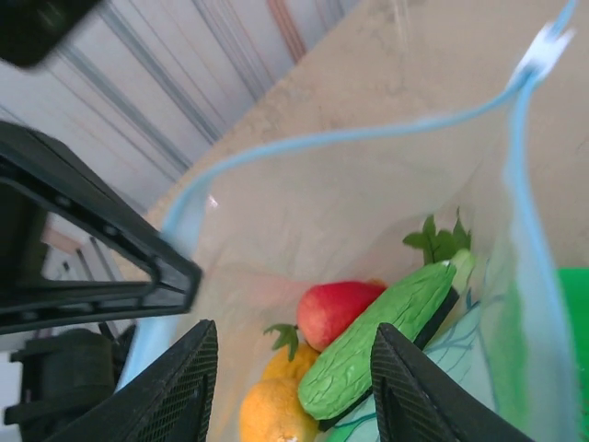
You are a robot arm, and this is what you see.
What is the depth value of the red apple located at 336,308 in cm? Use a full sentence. The red apple located at 336,308 has a depth from the camera of 26.6 cm.
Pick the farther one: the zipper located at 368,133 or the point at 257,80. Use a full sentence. Looking at the zipper located at 368,133 and the point at 257,80, the one further back is the point at 257,80.
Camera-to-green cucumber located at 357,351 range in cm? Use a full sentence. In this image, the depth of the green cucumber located at 357,351 is roughly 23.7 cm.
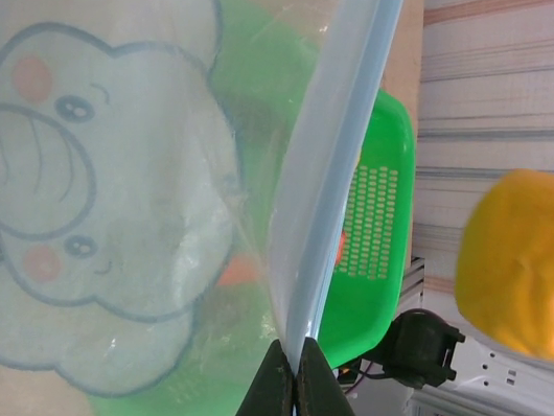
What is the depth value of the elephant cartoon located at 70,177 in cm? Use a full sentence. The elephant cartoon located at 70,177 has a depth from the camera of 25.8 cm.
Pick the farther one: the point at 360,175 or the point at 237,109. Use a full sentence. Looking at the point at 360,175 and the point at 237,109, the one further back is the point at 360,175.
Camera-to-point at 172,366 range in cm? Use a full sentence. In this image, the depth of the point at 172,366 is roughly 29.7 cm.
